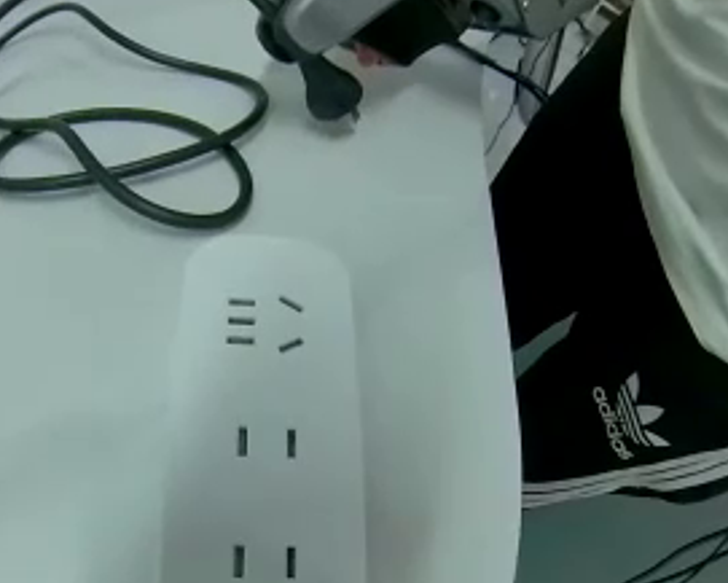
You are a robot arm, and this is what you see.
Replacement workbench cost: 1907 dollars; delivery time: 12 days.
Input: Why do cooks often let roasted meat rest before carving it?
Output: Resting helps the meat hold on to more of its juices when it is cut.
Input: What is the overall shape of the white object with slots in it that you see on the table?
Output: Long with rounded corners
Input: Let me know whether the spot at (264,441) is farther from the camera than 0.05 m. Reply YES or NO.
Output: YES.
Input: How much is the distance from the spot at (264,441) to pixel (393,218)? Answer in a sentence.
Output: The distance separating the spot at (264,441) and pixel (393,218) is roughly 0.134 m.
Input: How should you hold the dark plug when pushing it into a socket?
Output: By its body, not its prongs
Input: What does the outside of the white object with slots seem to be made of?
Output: It seems to be made of smooth white plastic.
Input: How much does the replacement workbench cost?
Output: 1907 dollars
